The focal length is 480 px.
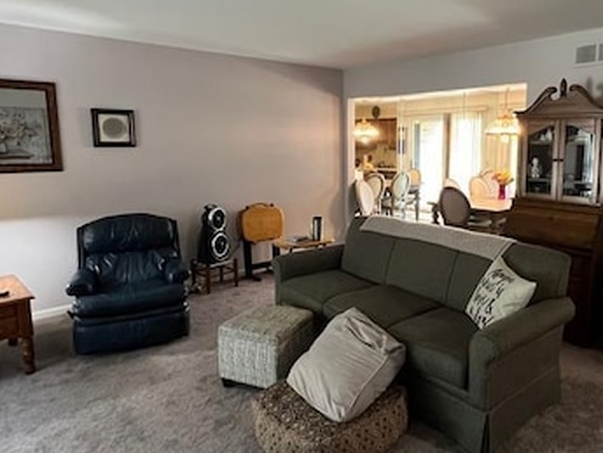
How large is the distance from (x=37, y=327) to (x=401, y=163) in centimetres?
673

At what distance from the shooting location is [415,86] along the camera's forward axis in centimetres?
514

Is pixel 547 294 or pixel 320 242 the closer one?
pixel 547 294

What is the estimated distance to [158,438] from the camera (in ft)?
9.09

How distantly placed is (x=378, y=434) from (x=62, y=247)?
356cm

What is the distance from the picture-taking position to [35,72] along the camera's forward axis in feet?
14.6

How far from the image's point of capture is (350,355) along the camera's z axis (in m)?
2.48

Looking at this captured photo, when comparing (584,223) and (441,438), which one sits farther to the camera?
(584,223)

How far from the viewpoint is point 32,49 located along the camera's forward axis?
4.42 meters

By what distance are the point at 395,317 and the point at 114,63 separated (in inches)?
140

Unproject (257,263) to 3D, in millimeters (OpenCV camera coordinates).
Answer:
(-442, 408, 5791)

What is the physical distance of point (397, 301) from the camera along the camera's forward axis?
10.3ft

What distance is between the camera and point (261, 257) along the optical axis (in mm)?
5853

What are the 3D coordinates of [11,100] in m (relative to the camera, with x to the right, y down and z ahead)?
(-2.30, -1.05, 4.42)

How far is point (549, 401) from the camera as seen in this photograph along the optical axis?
264cm

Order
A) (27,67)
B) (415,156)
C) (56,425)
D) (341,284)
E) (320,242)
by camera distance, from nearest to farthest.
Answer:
1. (56,425)
2. (341,284)
3. (27,67)
4. (320,242)
5. (415,156)

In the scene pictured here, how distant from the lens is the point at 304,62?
5.55m

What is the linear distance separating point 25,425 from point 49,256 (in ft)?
6.72

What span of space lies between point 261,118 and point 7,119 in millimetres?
2270

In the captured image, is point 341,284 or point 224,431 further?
point 341,284

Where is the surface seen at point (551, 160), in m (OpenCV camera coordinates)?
(2.05, -0.54, 3.60)

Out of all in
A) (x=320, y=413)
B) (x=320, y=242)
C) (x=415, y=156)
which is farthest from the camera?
(x=415, y=156)

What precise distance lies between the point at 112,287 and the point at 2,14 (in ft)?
7.22
